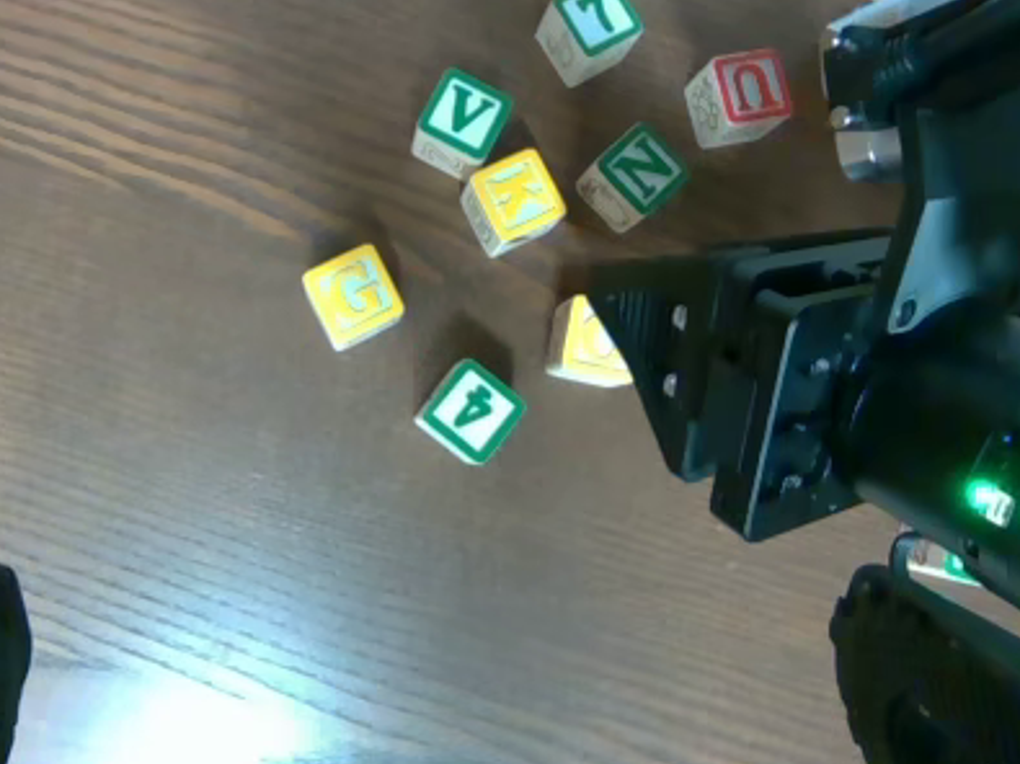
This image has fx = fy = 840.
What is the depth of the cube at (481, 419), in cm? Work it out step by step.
Real span ≈ 3.1 cm
Opposite edges: (439, 388), (505, 438)
Span in pixels = √((505 − 439)² + (438 − 388)²) = 83 px
Distance = focal length × real span / span in pixels = 840 × 3.1 / 83 = 31.4 cm
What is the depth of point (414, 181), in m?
0.359
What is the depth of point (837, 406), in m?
0.205
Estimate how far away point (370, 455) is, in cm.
34.1
